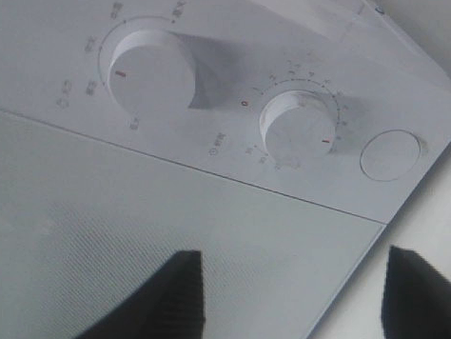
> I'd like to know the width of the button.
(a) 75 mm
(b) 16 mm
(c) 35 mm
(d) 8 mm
c
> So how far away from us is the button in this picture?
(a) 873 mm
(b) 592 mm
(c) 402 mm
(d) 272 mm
d
